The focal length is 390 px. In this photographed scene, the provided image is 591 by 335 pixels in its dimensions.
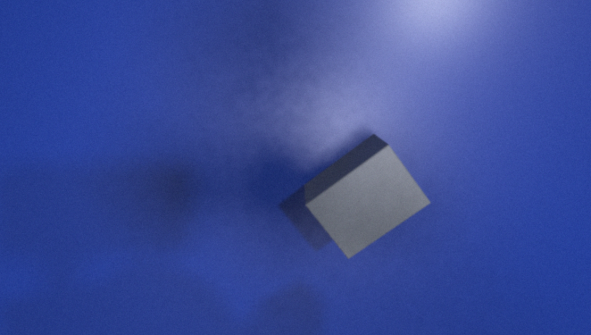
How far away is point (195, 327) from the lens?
0.206 meters

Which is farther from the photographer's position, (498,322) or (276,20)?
(498,322)

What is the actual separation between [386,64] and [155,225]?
0.135 m

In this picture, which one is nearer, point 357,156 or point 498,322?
point 357,156

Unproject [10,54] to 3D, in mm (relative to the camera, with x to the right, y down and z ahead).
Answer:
(-130, -52, 178)

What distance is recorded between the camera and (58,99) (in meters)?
0.182

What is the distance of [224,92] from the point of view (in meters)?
0.180

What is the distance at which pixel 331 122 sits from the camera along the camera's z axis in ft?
0.599

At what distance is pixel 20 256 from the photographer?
0.199 metres

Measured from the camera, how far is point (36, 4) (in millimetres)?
173

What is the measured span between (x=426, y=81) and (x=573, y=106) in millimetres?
68

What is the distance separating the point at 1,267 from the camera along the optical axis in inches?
7.90

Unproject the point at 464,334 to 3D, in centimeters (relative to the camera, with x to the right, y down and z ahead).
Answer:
(8.9, 8.8, 20.5)

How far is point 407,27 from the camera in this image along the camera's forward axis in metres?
0.173

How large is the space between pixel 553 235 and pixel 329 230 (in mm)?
118

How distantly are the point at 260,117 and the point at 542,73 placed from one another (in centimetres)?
12.8
